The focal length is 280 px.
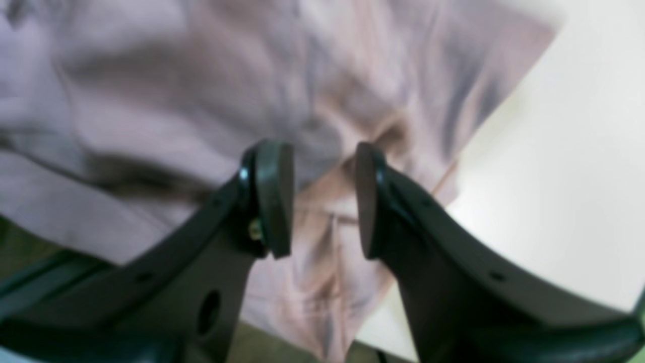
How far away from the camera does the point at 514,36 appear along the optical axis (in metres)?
0.154

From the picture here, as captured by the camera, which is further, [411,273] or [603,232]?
[603,232]

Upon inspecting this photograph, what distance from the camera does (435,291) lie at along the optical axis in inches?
2.65

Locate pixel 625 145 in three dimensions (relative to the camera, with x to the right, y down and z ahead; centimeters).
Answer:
(18.8, -2.3, 16.9)

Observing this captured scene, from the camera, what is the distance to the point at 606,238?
0.588ft

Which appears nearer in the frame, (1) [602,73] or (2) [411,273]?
(2) [411,273]

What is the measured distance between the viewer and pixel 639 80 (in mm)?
162

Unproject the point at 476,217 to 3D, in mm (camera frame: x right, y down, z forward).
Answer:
(95, 22, 171)

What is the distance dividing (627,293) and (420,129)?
0.191 meters

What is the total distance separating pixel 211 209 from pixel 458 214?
14.7 cm

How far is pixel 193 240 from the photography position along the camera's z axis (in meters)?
0.067

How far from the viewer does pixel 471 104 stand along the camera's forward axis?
15.7 cm

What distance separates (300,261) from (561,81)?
0.603ft

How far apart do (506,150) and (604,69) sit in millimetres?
73

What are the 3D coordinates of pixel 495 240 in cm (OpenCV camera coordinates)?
(10.9, 3.7, 17.4)

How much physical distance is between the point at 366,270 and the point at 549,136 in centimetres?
13.6

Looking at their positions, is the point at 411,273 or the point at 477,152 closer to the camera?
the point at 411,273

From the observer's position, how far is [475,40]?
0.504 ft

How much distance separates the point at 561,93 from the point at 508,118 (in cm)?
3.5

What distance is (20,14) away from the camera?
0.141 metres

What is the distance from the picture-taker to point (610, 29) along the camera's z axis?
15.5 centimetres
